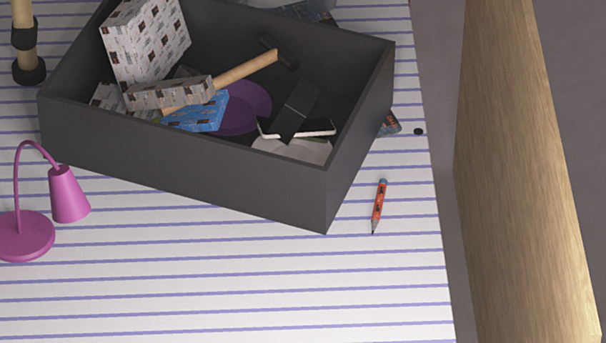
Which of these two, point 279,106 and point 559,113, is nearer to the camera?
point 279,106

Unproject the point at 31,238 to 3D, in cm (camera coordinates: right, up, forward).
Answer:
(-51.7, -12.7, 379.9)

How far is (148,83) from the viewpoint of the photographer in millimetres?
3906

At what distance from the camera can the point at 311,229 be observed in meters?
3.836

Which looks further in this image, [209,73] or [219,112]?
[209,73]

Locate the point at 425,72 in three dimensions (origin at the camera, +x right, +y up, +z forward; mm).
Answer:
(344, 278, 5605)

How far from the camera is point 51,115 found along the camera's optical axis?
12.752ft

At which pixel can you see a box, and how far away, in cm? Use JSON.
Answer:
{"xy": [169, 93], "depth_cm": 385.0}

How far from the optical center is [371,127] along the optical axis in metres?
3.969

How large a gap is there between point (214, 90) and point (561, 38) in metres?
2.078

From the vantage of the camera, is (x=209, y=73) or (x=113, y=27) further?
(x=209, y=73)

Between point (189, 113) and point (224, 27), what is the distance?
295 millimetres

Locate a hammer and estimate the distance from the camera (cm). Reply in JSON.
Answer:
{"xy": [251, 66], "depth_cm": 395.5}

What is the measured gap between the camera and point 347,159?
12.623 ft

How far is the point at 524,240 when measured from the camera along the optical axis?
13.370 feet

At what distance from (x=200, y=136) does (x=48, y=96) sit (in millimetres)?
318

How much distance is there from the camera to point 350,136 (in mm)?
3821

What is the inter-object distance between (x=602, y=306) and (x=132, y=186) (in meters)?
1.536

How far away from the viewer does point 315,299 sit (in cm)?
371.3
